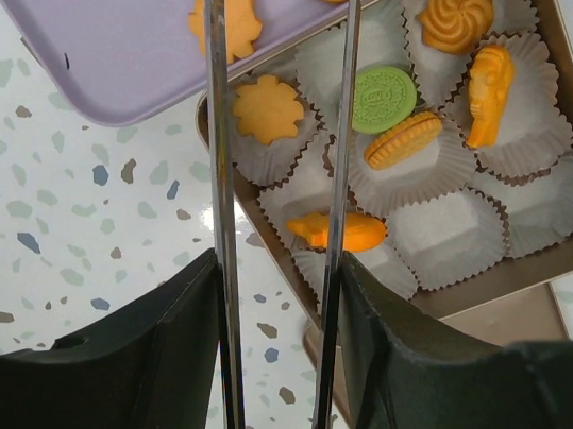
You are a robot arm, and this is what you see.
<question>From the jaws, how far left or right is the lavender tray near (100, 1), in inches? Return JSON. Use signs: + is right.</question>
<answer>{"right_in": -4.5}</answer>
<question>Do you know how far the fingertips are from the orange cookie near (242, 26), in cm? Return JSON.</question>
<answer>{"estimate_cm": 15.0}</answer>
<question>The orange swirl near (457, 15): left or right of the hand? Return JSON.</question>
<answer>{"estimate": "right"}</answer>
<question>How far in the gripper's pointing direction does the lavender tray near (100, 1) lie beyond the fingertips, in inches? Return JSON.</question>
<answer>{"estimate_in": 6.8}</answer>
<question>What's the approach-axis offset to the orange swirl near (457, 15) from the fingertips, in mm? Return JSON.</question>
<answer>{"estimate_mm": 143}</answer>
